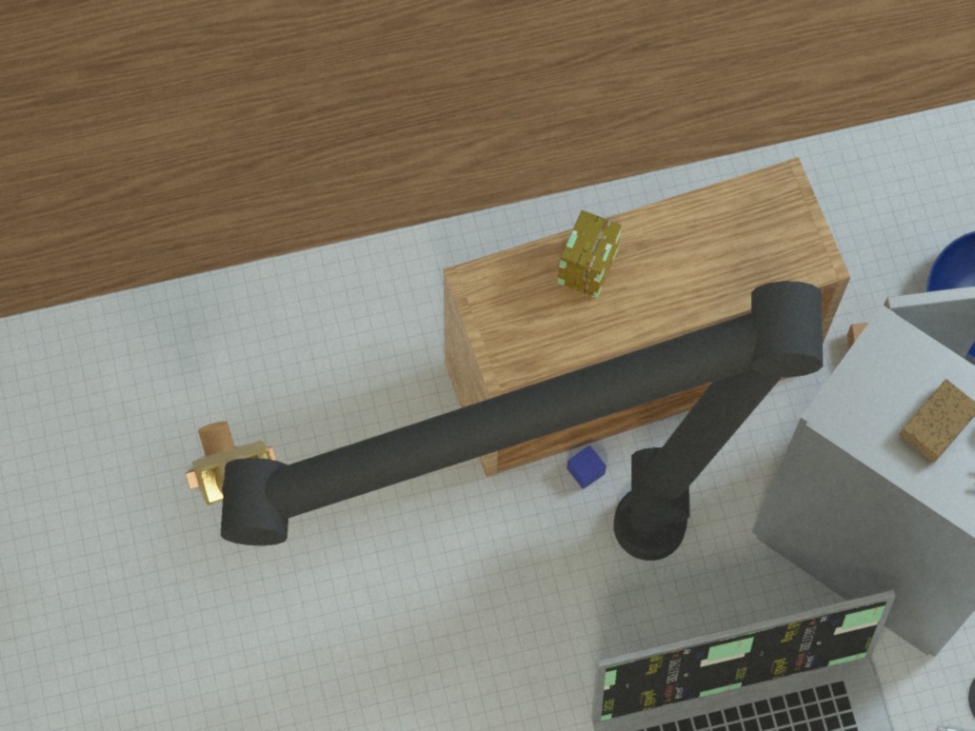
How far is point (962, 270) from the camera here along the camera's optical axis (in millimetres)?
2982

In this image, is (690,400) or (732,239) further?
(690,400)

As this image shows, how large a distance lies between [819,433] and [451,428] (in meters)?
0.418

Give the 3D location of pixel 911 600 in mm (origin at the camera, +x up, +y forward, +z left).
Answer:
(-270, 2696, -489)

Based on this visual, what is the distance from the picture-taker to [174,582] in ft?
9.324

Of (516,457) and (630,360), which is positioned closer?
(630,360)

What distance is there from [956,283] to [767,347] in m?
0.858

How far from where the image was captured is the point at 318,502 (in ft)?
7.649

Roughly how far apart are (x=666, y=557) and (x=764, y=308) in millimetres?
711

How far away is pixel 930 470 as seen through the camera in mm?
2443

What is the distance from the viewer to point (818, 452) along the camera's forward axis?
8.208 feet

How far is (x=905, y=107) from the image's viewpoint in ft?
13.434

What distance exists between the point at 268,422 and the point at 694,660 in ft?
2.065

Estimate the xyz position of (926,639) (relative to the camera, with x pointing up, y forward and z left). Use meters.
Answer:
(-0.324, 2.774, -0.521)

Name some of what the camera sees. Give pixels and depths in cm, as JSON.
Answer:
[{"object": "cube", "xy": [586, 466], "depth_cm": 286.3}]

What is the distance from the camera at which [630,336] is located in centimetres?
262.7

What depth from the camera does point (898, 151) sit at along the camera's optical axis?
3051 mm

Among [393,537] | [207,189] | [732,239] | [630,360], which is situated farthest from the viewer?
[207,189]
